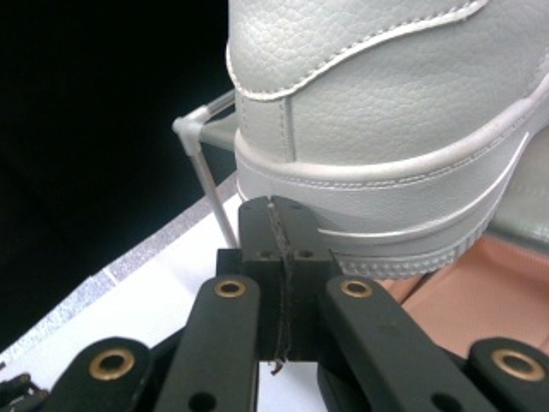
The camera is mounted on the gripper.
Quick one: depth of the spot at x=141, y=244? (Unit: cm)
It's about 132.0 cm away.
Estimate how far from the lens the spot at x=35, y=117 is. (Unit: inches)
The depth is 36.9 in.
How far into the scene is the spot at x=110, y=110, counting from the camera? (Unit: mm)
About 1074 mm.
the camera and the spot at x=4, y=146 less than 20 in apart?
no
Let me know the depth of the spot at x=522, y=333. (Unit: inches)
The camera is 10.1 in from the spot at x=522, y=333.
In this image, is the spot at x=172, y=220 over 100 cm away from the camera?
yes
